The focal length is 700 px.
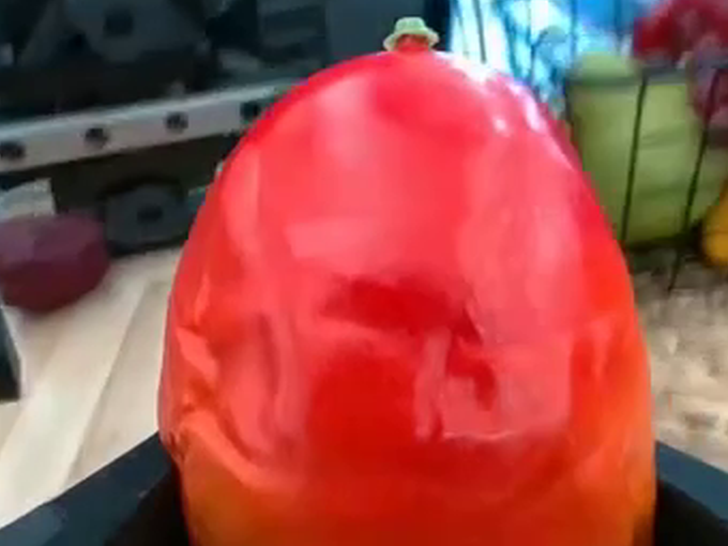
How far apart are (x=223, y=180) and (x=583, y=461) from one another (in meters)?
0.049

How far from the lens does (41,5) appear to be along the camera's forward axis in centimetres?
16.8

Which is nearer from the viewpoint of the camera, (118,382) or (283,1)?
(283,1)

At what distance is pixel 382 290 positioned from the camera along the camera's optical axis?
68mm

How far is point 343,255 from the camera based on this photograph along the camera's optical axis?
2.74 inches

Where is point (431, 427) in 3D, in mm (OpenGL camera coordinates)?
(6, -15, -66)

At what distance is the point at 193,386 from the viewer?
0.078 m

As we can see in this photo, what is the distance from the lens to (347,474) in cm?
6.7

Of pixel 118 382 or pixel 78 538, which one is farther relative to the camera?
pixel 118 382

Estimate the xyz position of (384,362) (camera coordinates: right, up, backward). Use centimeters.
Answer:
(0.2, -0.9, -6.7)

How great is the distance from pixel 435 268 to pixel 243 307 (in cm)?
2.1

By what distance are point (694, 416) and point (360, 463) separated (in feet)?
0.858

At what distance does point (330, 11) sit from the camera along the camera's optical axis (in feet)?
0.572

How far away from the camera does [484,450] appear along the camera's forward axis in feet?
0.216

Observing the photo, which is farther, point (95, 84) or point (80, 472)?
point (80, 472)

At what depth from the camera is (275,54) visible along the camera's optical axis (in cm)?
19.6
